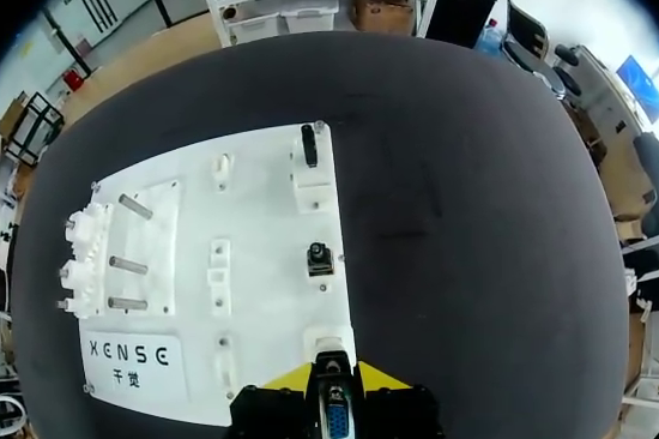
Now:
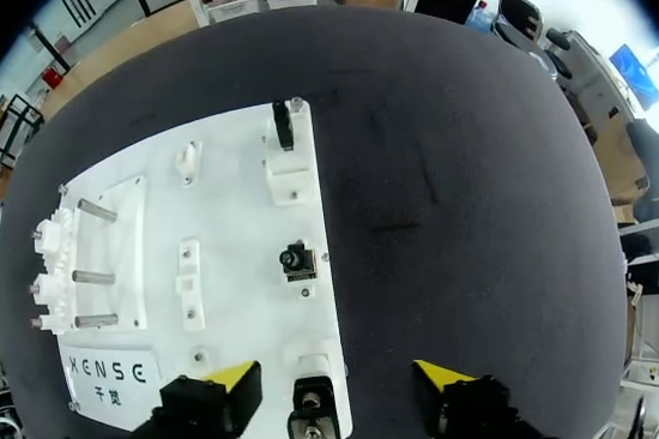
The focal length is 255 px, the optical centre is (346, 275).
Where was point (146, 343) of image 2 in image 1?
[173, 328]
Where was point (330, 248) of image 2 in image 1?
[345, 251]
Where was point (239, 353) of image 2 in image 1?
[262, 338]
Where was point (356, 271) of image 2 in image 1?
[367, 272]
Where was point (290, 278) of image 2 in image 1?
[311, 274]
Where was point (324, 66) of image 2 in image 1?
[342, 91]
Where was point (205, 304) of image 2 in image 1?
[233, 294]
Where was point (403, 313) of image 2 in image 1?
[407, 311]
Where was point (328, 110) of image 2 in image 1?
[346, 132]
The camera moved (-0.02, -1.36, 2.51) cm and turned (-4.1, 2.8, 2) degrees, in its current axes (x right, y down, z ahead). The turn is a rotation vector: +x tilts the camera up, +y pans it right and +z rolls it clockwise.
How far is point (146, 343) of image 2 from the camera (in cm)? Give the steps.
Match in image 1: (173, 328)
Lens distortion: too large to triangulate
Depth by eye: about 13.8 cm
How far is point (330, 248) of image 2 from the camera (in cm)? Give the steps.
Match in image 1: (345, 251)
Lens distortion: small
Corrected for the turn = (345, 251) rotated by (4.1, -2.8, -2) degrees = (331, 233)
Shift in y = 233 - 248 = -15 px
Pixels from centre = 233 - 275 = -42 px
Depth = (focal length * move down - pixels from centre * move ahead) / shift = (255 * (-1.36) - (-42) * 2.51) / (-15) = (-346.8 - (-105.42)) / (-15) = -241.38 / (-15) = 16.1 cm
